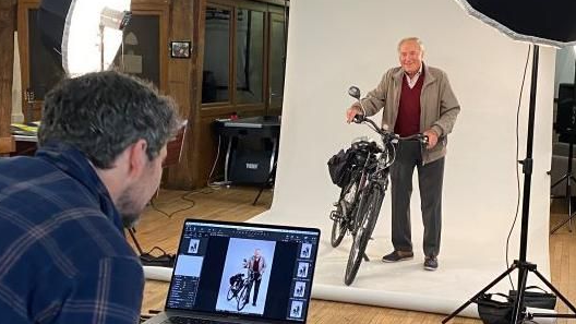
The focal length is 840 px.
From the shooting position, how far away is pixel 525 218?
3.82 meters

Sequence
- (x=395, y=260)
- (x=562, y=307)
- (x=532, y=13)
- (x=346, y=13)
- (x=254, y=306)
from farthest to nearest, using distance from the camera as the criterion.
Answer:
(x=346, y=13) > (x=395, y=260) > (x=562, y=307) > (x=532, y=13) > (x=254, y=306)

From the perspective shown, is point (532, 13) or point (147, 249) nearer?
point (532, 13)

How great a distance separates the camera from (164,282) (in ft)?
16.9

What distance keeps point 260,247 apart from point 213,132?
636 cm

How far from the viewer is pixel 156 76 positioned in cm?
822

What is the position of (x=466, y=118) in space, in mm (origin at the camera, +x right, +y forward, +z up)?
(1378, 6451, 337)

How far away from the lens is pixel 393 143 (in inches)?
203

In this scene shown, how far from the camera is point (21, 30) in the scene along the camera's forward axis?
332 inches

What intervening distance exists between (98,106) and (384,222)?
17.6 feet

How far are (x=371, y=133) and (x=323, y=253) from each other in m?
1.37

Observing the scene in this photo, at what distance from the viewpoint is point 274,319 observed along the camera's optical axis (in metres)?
2.12

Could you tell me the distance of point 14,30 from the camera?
5.29 m

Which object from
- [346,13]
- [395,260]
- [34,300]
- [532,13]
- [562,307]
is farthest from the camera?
[346,13]

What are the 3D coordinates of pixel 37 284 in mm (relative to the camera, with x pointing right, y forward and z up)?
(-334, 1128, -163)

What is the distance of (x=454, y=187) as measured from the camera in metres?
6.49

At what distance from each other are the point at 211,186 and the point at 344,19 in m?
2.60

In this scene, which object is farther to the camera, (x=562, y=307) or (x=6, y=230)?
(x=562, y=307)

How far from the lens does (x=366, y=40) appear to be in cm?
673

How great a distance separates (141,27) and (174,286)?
623 cm

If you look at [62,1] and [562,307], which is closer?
[62,1]

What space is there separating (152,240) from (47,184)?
501 centimetres

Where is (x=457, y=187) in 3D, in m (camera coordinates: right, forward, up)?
(1.32, 6.48, -0.20)
